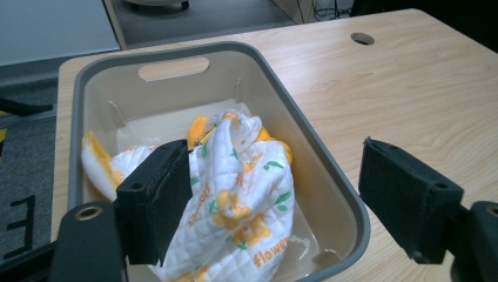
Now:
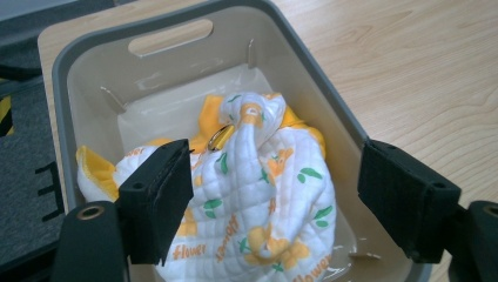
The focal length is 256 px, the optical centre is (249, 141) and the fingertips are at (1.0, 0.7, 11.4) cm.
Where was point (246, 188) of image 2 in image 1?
[219, 161]
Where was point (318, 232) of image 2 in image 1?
[279, 216]
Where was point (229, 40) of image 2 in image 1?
[221, 77]
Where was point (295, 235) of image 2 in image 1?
[257, 210]
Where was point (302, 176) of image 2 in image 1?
[267, 166]
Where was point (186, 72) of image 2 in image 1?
[182, 99]
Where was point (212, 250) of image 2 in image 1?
[186, 220]
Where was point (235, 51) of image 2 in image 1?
[225, 87]
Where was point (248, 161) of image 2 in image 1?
[223, 142]
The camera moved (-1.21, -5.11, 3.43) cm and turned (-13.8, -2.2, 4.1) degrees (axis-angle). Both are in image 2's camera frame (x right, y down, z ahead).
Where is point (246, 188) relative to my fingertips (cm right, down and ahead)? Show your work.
Same point in image 1: (219, 161)
Lens distortion: small
Without the rotation = (219, 161) rotated by (13.8, 2.2, -4.1) degrees = (228, 101)
Shift in y = 101 − 188 = -87 px
Pixels from centre = 101 − 141 = -40 px
Depth = (focal length × move down − pixels from centre × move ahead) / shift = (256 × (-5.11) − (-40) × 3.43) / (-87) = (-1308.16 − (-137.2)) / (-87) = -1170.96 / (-87) = 13.5 cm
Right of the camera = (x − centre x) × depth / focal length = (246 − 249) × 13.5 / 256 = -0.2 cm
Down from the camera = (y − centre y) × depth / focal length = (188 − 141) × 13.5 / 256 = 2.5 cm
Offset = (right, down, depth) − fingertips = (-0.2, 2.5, 13.5) − (1.0, 0.7, 11.4) = (-1.2, 1.8, 2.1) cm
Would closing now pinch that exact spot? no
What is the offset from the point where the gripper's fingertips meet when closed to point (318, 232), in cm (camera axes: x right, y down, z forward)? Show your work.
Same point in image 1: (279, 216)
Lens distortion: small
Without the rotation = (279, 216) rotated by (13.8, 2.2, -4.1) degrees = (291, 150)
Shift in y = 150 − 232 = -82 px
Pixels from centre = 150 − 141 = 9 px
Depth = (focal length × move down − pixels from centre × move ahead) / shift = (256 × (-5.11) − 9 × 3.43) / (-82) = (-1308.16 − 30.87) / (-82) = -1339.03 / (-82) = 16.3 cm
Right of the camera = (x − centre x) × depth / focal length = (318 − 249) × 16.3 / 256 = 4.4 cm
Down from the camera = (y − centre y) × depth / focal length = (232 − 141) × 16.3 / 256 = 5.8 cm
Offset = (right, down, depth) − fingertips = (4.4, 5.8, 16.3) − (1.0, 0.7, 11.4) = (3.4, 5.1, 4.9) cm
Would closing now pinch that exact spot? no
